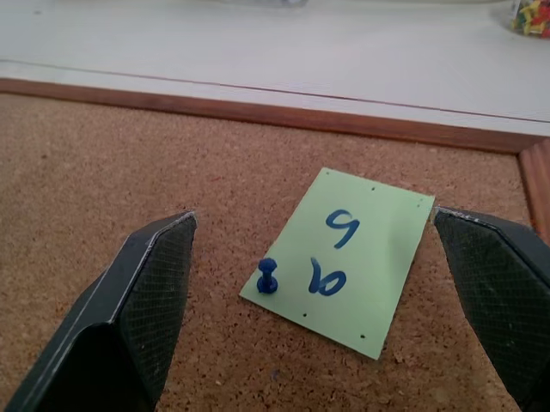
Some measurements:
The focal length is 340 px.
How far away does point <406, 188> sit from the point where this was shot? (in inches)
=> Roughly 6.2 in.
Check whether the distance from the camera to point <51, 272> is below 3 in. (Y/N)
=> N.
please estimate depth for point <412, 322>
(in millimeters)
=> Roughly 112 mm.
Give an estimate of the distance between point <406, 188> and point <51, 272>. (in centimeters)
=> Roughly 15.8 cm.
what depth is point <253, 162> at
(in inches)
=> Roughly 7.0 in.
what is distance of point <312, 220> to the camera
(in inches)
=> Roughly 5.8 in.
